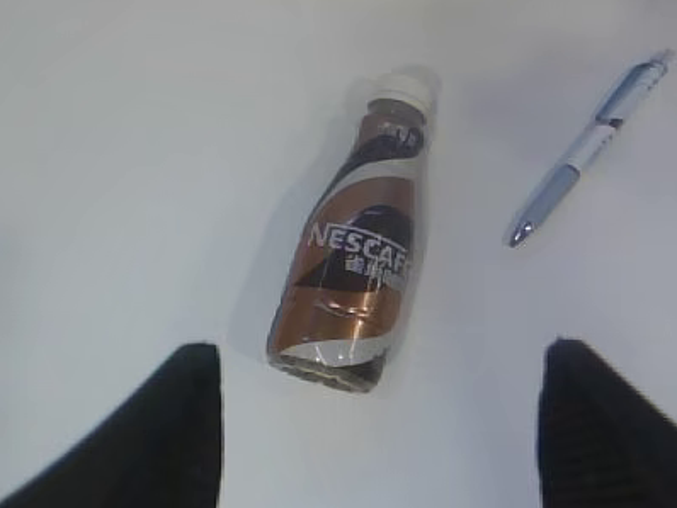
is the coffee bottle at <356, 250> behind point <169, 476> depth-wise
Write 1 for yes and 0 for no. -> 1
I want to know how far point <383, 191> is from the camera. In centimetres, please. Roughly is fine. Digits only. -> 41
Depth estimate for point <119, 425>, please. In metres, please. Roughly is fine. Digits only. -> 0.10
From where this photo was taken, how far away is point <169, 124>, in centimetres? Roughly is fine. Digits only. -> 47
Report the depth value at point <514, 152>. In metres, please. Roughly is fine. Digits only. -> 0.46
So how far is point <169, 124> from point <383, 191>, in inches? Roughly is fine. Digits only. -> 5
